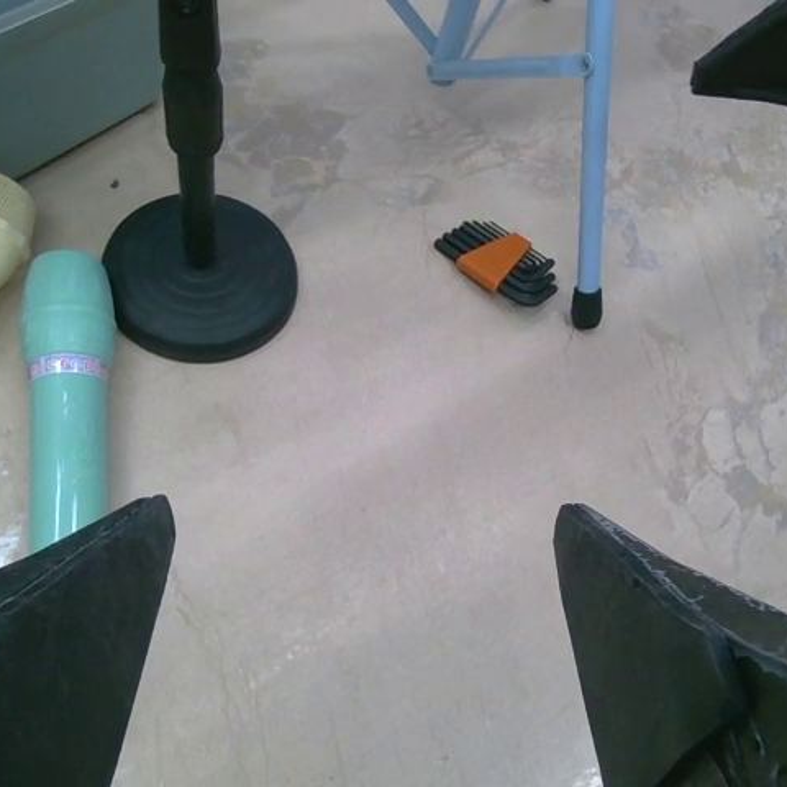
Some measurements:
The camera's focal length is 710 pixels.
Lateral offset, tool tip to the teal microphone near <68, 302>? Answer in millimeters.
left 153
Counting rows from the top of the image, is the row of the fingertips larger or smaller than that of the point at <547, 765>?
smaller
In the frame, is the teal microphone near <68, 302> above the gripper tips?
yes
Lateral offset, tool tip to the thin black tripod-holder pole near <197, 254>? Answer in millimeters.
left 101
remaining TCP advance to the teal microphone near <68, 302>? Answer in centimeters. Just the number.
18.2
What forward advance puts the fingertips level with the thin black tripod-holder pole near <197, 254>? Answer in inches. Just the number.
9.1
